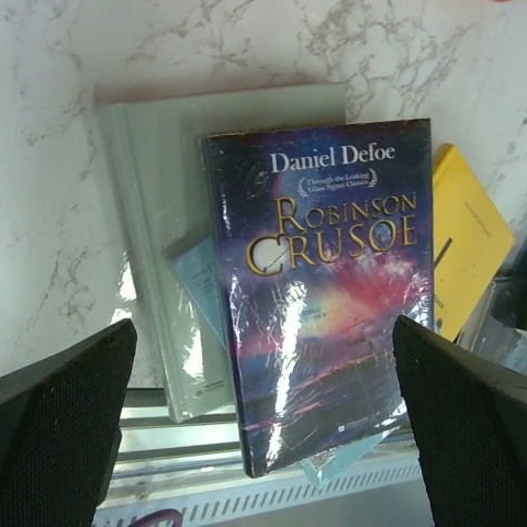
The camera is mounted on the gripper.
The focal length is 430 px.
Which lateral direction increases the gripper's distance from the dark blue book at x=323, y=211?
Left.
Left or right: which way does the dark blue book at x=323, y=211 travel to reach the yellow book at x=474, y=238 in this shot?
Right.
